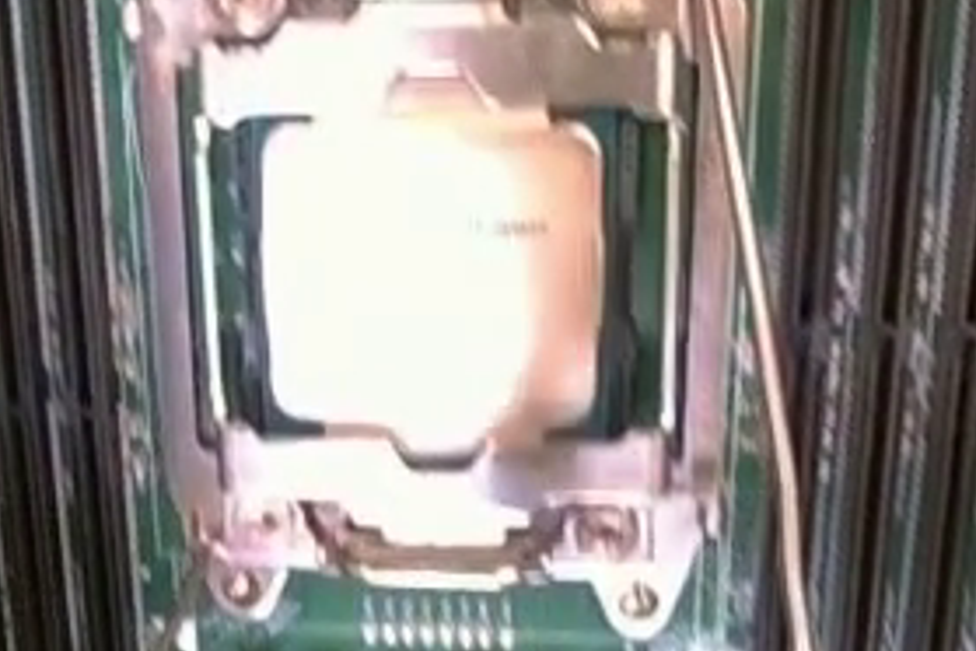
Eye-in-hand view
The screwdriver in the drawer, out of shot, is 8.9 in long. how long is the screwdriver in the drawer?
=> The screwdriver is 8.9 in long.
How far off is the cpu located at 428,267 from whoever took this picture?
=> about 174 millimeters
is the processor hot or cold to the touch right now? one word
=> Unknown
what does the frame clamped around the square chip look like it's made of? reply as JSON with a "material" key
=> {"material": "metal"}
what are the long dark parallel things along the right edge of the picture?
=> memory (RAM) slots
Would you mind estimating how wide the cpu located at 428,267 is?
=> about 44 millimeters
